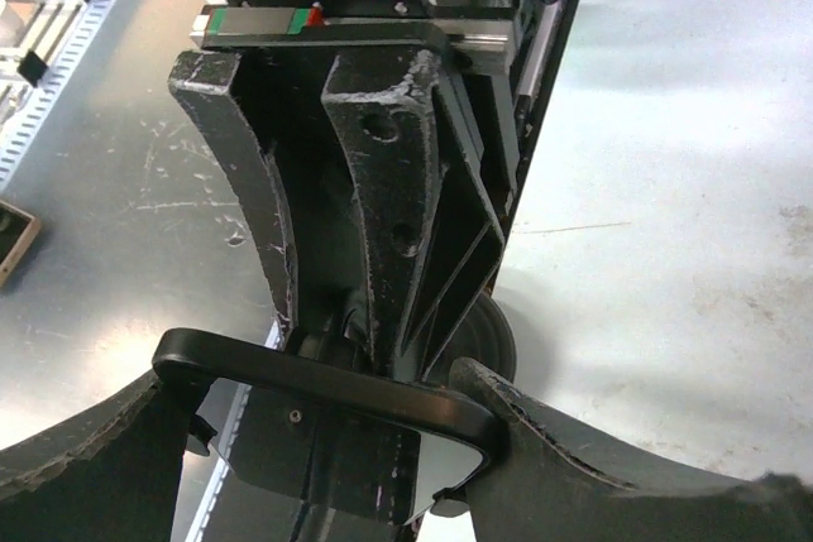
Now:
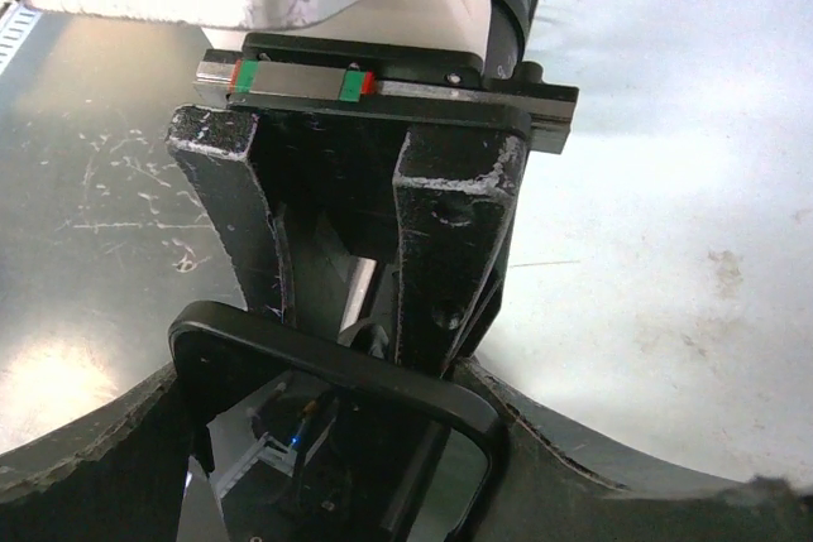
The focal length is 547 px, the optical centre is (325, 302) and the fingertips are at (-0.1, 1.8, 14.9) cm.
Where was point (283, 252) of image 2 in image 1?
[279, 188]
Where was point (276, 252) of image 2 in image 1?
[272, 189]
